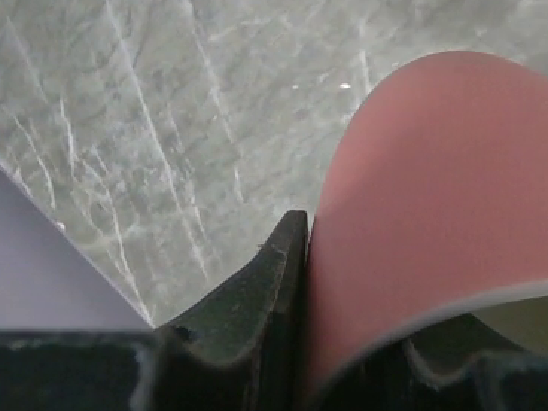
Input: How far is point (x=37, y=384) from the salmon mug at pixel (x=495, y=192)? I need it in inches.
Output: 2.7 inches.
Input: Give me the depth of the salmon mug at pixel (x=495, y=192). I need it in inches.
Output: 3.4 inches.
Input: Say the depth of point (x=444, y=204). I need it in inches.
Output: 3.4 inches.
Input: Is point (x=113, y=78) farther from the camera than point (x=37, y=384), or is it the other way around?
Output: Point (x=113, y=78).
